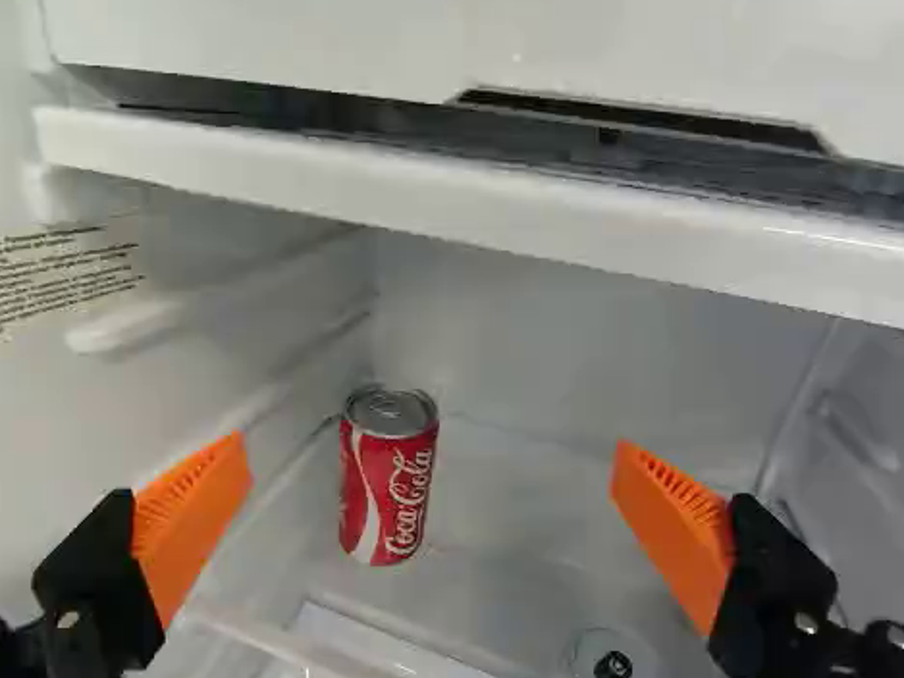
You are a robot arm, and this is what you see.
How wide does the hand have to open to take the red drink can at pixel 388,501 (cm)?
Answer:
Somewhere near 5.2 cm.
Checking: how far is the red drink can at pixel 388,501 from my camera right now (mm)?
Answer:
The red drink can at pixel 388,501 sits about 268 mm away.
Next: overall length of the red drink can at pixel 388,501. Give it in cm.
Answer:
Somewhere around 11.1 cm.
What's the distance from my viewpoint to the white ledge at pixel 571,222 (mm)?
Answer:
106 mm from the camera.
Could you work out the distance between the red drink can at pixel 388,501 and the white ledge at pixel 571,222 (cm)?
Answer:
Roughly 20.9 cm in a straight line.
